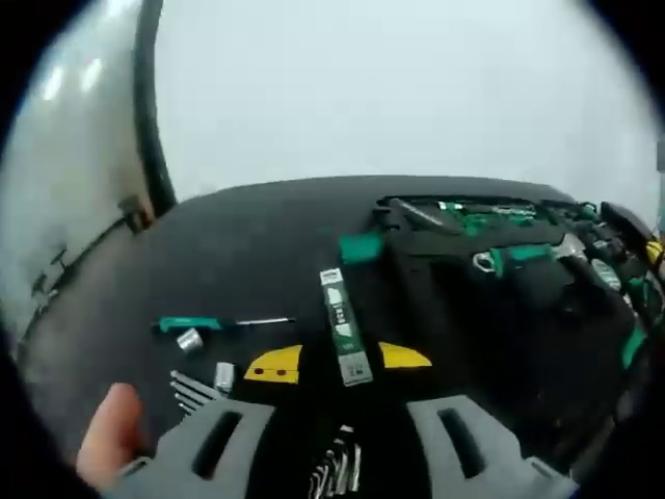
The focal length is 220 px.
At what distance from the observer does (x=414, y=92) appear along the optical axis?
1.212ft

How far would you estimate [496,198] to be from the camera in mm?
255

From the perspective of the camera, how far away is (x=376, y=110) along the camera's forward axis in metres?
0.40

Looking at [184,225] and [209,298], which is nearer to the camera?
[209,298]

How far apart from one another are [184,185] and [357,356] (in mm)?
586

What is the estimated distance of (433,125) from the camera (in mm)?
413

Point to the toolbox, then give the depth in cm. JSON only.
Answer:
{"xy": [499, 259], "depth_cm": 14.0}

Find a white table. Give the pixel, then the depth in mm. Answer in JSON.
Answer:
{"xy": [417, 93], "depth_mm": 371}

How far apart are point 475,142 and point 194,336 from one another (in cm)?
63.7

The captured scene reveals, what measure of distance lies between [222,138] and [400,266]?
479 mm

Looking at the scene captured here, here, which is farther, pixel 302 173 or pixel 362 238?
pixel 302 173

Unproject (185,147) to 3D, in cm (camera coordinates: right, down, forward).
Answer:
(-36.9, -24.9, 40.1)

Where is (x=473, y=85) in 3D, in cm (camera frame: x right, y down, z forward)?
(32.9, -39.5, 34.4)

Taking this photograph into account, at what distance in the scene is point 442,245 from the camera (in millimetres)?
161

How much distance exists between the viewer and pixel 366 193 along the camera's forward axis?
0.36 meters

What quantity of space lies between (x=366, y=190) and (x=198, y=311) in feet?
1.04

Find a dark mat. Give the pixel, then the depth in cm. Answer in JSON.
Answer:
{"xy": [240, 250], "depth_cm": 24.1}

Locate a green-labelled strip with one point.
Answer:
[342, 325]

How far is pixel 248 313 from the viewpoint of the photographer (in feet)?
0.53

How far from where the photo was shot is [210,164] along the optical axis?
0.44 metres

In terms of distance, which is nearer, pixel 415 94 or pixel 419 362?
pixel 419 362
